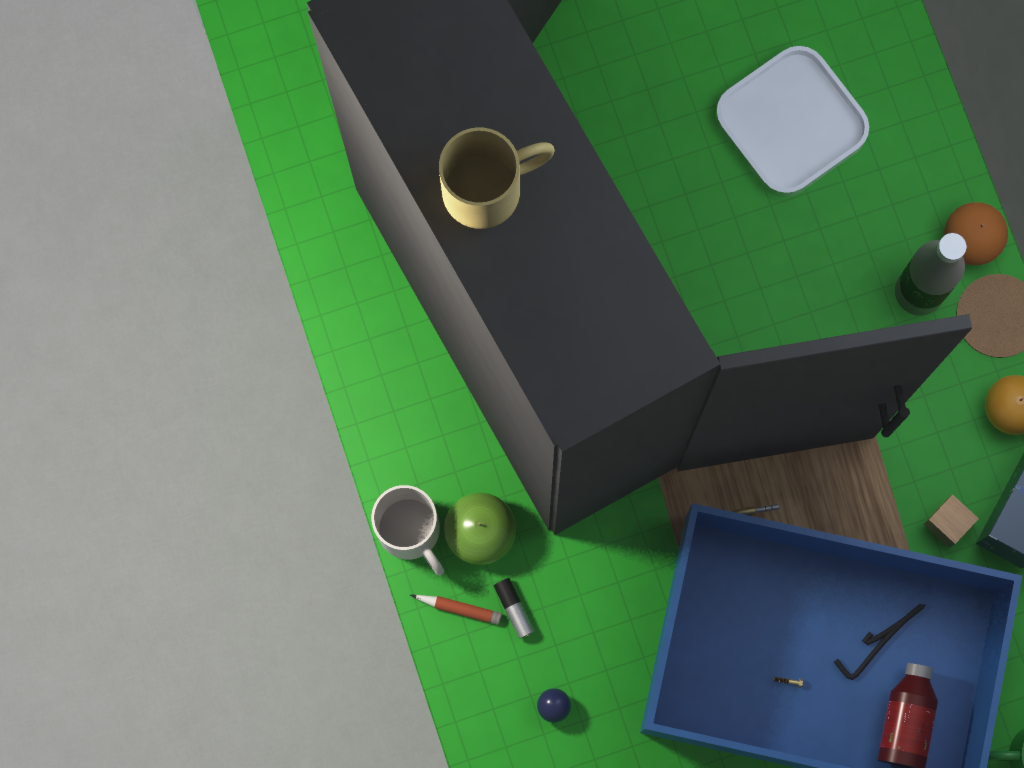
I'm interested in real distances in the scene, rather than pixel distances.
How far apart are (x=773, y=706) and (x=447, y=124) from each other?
35.60 inches

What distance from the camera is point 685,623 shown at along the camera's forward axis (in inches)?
111.55

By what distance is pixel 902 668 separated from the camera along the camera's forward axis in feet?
9.259

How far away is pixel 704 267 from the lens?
114.69 inches

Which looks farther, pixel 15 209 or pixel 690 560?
pixel 15 209

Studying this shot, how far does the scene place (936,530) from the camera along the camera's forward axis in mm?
2830

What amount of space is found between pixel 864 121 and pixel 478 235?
0.835 metres

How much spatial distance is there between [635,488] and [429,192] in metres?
0.699

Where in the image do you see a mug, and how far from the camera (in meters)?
(1013,752), 2.742 meters

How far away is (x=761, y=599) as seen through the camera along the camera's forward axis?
2.838m

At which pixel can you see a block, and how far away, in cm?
(951, 521), 281.5 cm

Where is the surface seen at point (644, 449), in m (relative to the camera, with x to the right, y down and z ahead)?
(0.139, 0.069, 2.531)

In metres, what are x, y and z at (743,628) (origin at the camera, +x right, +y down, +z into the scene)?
(0.272, 0.287, 2.832)

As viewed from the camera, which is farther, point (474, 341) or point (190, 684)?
point (190, 684)

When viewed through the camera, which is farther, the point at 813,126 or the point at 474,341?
the point at 813,126

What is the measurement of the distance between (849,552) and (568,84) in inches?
26.26

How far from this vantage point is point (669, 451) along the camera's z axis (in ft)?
8.768

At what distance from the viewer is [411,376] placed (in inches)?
113.84

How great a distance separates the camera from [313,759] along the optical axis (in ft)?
11.764
